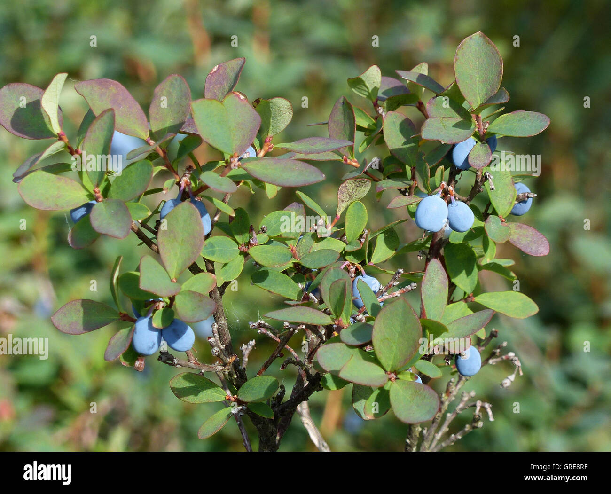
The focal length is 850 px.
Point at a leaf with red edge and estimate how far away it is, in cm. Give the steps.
Pixel: (528, 239)
Opposite edges: (507, 223), (549, 252)
Span in the image = sqrt((549 - 507)^2 + (252 - 223)^2) = 51 px
Actual span: about 1.5 cm
Depth = focal length * actual span / span in the image = 850 * 1.5 / 51 = 25.0 cm
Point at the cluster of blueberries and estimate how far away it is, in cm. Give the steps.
Pixel: (156, 335)
Opposite edges: (134, 332), (194, 339)
Span in the image = sqrt((194 - 134)^2 + (339 - 332)^2) = 60 px
Actual span: about 1.7 cm
Depth = focal length * actual span / span in the image = 850 * 1.7 / 60 = 24.1 cm
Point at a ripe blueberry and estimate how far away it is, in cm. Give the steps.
Pixel: (146, 337)
Opposite edges: (144, 317), (148, 355)
Span in the image = sqrt((148 - 144)^2 + (355 - 317)^2) = 38 px
Actual span: about 1.0 cm
Depth = focal length * actual span / span in the image = 850 * 1.0 / 38 = 22.4 cm
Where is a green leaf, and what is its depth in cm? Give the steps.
Pixel: (282, 171)
Opposite edges: (240, 165), (324, 178)
Span in the image = sqrt((324 - 240)^2 + (178 - 165)^2) = 85 px
Actual span: about 2.3 cm
Depth = focal length * actual span / span in the image = 850 * 2.3 / 85 = 23.0 cm
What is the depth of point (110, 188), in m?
0.230
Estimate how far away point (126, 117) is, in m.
0.234
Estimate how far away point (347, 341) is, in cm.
22.2
